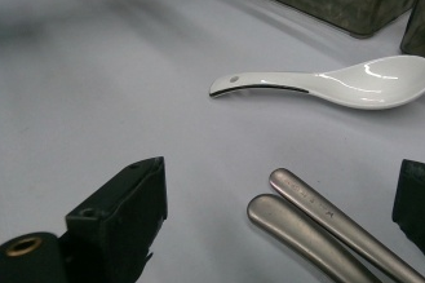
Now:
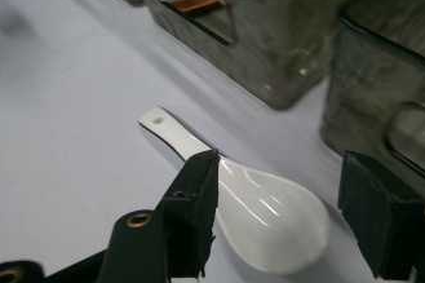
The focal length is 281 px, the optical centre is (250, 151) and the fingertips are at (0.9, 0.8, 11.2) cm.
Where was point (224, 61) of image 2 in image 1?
[315, 3]
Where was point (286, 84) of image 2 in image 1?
[374, 10]
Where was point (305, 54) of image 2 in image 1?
out of view
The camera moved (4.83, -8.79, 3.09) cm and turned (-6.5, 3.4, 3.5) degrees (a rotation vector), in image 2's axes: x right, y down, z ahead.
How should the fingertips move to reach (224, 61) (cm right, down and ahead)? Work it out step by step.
Same point in image 1: (315, 3)
Lens distortion: small
With the camera's turn undone = (315, 3) rotated by (6.5, -3.4, -3.5) degrees = (291, -42)
Disparity in y = -42 − 61 = -103 px
Pixels from centre = -42 − 151 = -193 px
Depth = (focal length × move down − pixels from centre × move ahead) ÷ disparity = (281 × (-8.79) − (-193) × 3.09) ÷ (-103) = (-2469.99 − (-596.37)) ÷ (-103) = -1873.62 ÷ (-103) = 18.2 cm
Right of the camera = (x − centre x) × depth ÷ focal length = (224 − 250) × 18.2 ÷ 281 = -1.7 cm
Down from the camera = (y − centre y) × depth ÷ focal length = (61 − 151) × 18.2 ÷ 281 = -5.8 cm
From the fingertips = (right, down, depth) − fingertips = (-1.7, -5.8, 18.2) − (0.9, 0.8, 11.2) = (-2.6, -6.6, 7.0) cm
Between the fingers? no
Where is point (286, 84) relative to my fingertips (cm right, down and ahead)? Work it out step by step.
Same point in image 1: (374, 10)
Lens distortion: small
With the camera's turn undone = (374, 10) rotated by (6.5, -3.4, -3.5) degrees = (352, -36)
Disparity in y = -36 − 84 = -120 px
Pixels from centre = -36 − 151 = -187 px
Depth = (focal length × move down − pixels from centre × move ahead) ÷ disparity = (281 × (-8.79) − (-187) × 3.09) ÷ (-120) = (-2469.99 − (-577.83)) ÷ (-120) = -1892.16 ÷ (-120) = 15.8 cm
Right of the camera = (x − centre x) × depth ÷ focal length = (286 − 250) × 15.8 ÷ 281 = 2.0 cm
Down from the camera = (y − centre y) × depth ÷ focal length = (84 − 151) × 15.8 ÷ 281 = -3.8 cm
From the fingertips = (right, down, depth) − fingertips = (2.0, -3.8, 15.8) − (0.9, 0.8, 11.2) = (1.1, -4.6, 4.6) cm
Between the fingers? no
